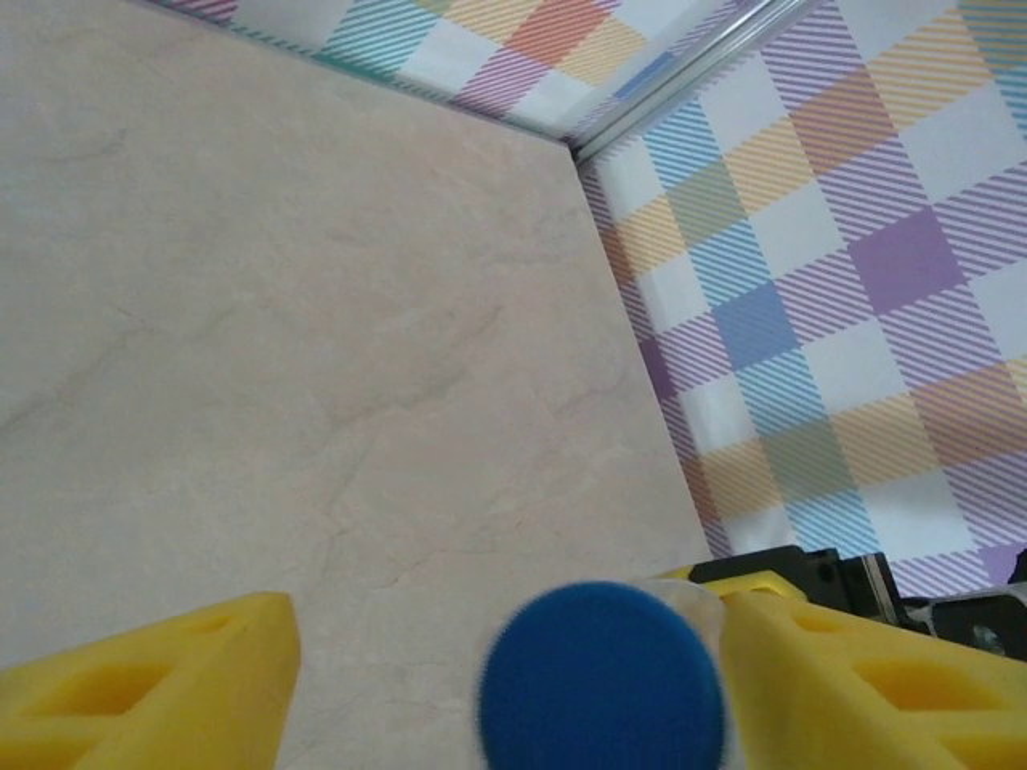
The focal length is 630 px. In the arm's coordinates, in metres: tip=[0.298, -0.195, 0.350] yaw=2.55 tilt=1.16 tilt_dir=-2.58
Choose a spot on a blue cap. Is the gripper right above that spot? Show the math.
Blue cap: at (597, 677)
Where the gripper would land: (509, 625)
Gap right in the picture ≈ -0.006 m (as if seen from straight overhead; perspective puts the point's pixel right of the landing spot)
Gap up in the picture ≈ -0.010 m
Picture right, in the arm's axes = (cos(yaw), sin(yaw)) = (cos(2.55), sin(2.55)) = (-0.830, 0.558)
Picture up, in the arm's axes = (-sin(yaw), cos(yaw)) = (-0.558, -0.830)
Move = gap right × picture right + gap up × picture up = -0.006 × (-0.830, 0.558) + (-0.010) × (-0.558, -0.830) = (0.011, 0.005) m
Target = tip + move = (0.298, -0.195) + (0.011, 0.005) = (0.309, -0.190) m
Distance to move = √(0.011² + 0.005²) = 0.012 m
Lined up (within 0.02 m)? 0.012 < 0.02, so yes
